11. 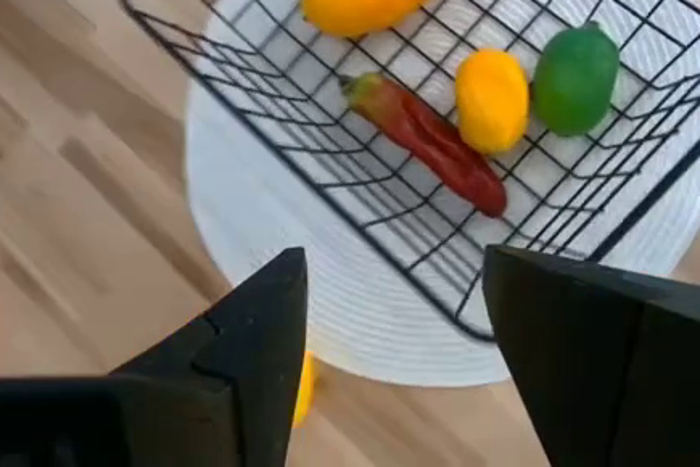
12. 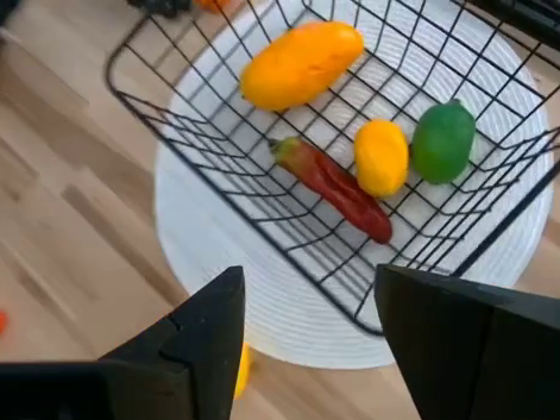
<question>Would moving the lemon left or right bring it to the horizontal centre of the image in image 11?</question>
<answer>Left</answer>
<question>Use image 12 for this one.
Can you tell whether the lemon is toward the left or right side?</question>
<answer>Right</answer>
